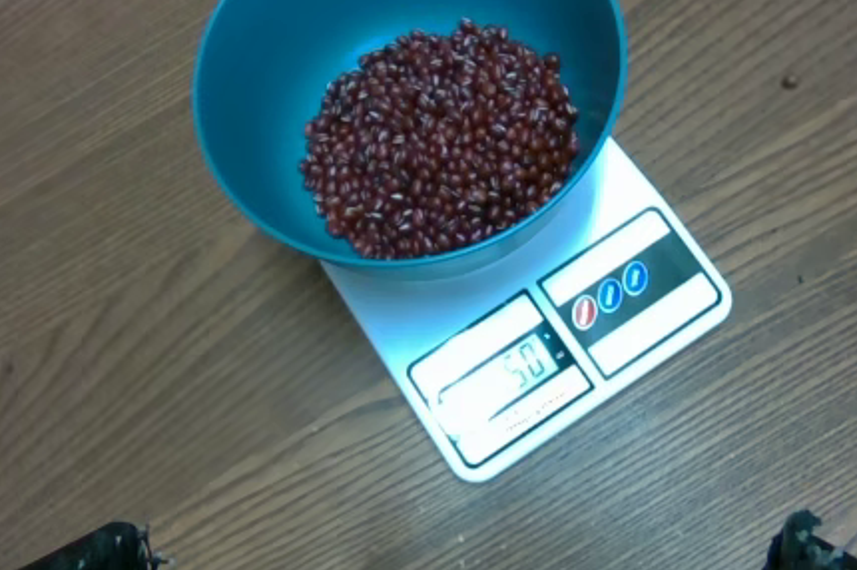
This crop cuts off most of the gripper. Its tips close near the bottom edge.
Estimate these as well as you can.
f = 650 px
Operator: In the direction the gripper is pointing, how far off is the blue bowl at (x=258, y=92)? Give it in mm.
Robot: Roughly 233 millimetres
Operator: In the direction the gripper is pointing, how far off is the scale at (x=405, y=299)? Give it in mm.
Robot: Roughly 211 millimetres
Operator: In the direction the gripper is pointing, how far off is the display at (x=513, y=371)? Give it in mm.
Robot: Roughly 188 millimetres
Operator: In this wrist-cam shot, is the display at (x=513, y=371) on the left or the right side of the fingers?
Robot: Right
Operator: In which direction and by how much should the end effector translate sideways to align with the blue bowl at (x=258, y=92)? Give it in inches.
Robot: Left 4 inches
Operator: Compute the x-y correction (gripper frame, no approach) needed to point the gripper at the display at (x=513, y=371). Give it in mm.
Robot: Right 21 millimetres, down 74 millimetres
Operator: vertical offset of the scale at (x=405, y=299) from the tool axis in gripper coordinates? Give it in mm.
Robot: Down 49 millimetres
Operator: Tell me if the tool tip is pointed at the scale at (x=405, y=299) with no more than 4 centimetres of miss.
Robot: No
